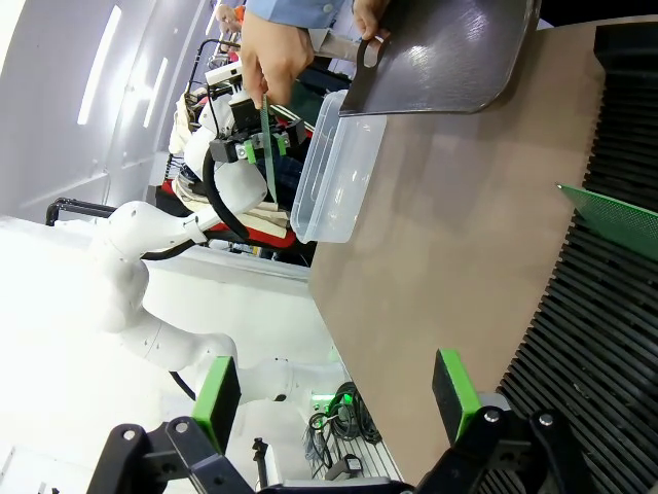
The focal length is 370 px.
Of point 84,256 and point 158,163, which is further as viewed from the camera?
point 158,163

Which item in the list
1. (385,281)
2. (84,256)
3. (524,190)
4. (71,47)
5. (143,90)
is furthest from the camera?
(143,90)

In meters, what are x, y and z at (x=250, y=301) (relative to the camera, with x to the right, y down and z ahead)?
(-0.435, 0.251, 2.002)

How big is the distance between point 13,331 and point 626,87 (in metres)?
2.705

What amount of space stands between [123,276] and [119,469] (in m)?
0.698

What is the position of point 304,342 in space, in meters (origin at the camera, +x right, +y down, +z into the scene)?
(-0.146, 0.512, 2.149)

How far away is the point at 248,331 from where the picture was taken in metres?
2.046

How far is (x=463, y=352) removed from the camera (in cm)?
38.8

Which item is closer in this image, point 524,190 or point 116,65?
point 524,190

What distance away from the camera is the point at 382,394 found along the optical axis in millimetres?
534

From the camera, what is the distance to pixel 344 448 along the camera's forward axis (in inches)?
33.54

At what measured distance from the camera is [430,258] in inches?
19.44

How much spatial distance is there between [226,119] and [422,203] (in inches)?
12.84

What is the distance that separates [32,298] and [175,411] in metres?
1.131

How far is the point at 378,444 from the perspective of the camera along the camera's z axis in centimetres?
74.6

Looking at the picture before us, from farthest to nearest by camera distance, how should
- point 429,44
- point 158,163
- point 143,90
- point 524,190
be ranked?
point 158,163, point 143,90, point 429,44, point 524,190

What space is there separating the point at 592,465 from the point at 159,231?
738 mm

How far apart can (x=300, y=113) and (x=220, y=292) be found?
3.354 feet

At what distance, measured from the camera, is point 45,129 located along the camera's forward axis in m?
2.086

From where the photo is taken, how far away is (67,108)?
2.322 metres

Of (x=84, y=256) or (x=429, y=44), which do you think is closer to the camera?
(x=429, y=44)

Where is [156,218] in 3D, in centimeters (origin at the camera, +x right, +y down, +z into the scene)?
(-33.8, -7.1, 67.3)

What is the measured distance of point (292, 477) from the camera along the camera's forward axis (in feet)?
3.367
